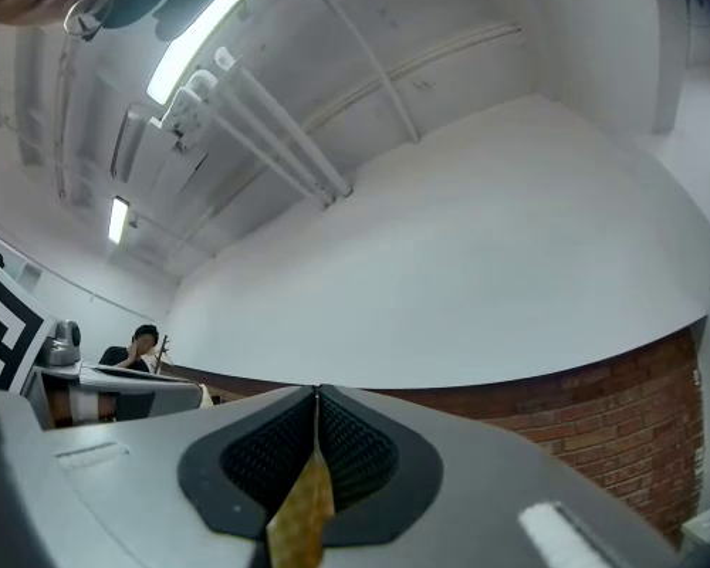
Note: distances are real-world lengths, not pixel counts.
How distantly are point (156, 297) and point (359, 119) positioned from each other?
417.7cm

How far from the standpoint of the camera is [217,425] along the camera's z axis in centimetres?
6.1

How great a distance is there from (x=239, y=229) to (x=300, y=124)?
56.87 inches

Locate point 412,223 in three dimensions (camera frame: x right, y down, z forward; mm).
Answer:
(325, -334, 1171)

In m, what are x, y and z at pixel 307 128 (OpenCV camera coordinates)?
(-0.335, -1.209, 1.410)

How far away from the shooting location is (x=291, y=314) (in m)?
1.36

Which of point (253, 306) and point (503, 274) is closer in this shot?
point (503, 274)

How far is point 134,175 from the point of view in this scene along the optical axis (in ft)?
3.72

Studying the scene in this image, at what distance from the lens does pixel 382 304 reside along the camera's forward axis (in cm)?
105.8

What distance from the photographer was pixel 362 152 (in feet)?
5.24

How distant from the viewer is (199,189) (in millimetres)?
1881

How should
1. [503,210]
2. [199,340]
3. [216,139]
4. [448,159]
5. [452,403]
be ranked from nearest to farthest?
[452,403] → [503,210] → [448,159] → [216,139] → [199,340]

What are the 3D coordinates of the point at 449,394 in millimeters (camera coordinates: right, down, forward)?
(405, 457, 827)

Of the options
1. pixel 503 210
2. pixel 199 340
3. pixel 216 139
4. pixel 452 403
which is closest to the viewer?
pixel 452 403

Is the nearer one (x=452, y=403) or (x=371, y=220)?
(x=452, y=403)

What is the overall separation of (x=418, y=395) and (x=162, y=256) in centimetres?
423.2

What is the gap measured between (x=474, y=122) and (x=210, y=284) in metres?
3.17

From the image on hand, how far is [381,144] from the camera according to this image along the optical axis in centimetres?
153.9

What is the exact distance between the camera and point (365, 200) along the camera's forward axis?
1.46m

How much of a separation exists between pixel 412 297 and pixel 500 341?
0.41 m

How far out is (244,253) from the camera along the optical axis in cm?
216.7

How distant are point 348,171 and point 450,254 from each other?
4.077ft

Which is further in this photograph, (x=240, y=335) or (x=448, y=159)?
(x=240, y=335)
